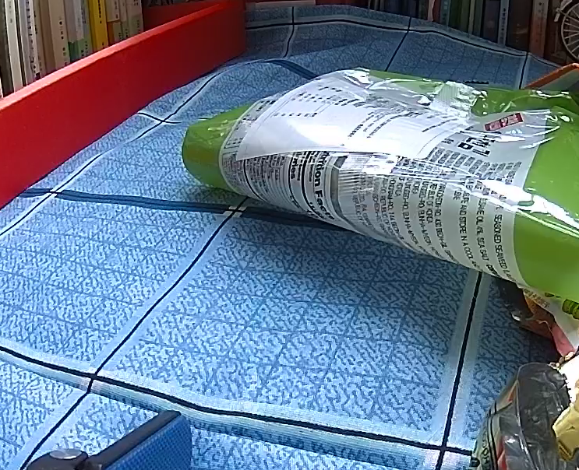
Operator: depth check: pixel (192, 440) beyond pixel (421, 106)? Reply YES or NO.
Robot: NO
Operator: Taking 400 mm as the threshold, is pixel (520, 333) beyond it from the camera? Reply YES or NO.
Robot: NO
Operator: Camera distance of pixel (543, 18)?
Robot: Around 477 mm
